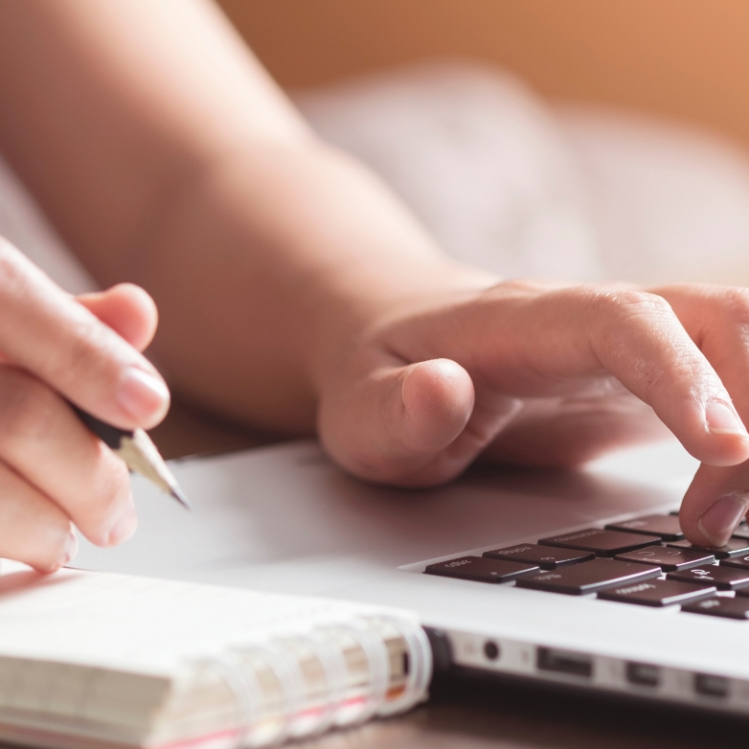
[request] I need the actual distance from the notebook page at (88, 621) to the keyboard key at (587, 577), not the on-screen one. Report lengths in inches. Round it. Tell me briefly.
[reply] Around 4in.
[request] What depth would a depth sensor at the camera report for the keyboard key at (587, 577) in inches? Round it. Tell me briefly.
[reply] The keyboard key at (587, 577) sits about 18in away.
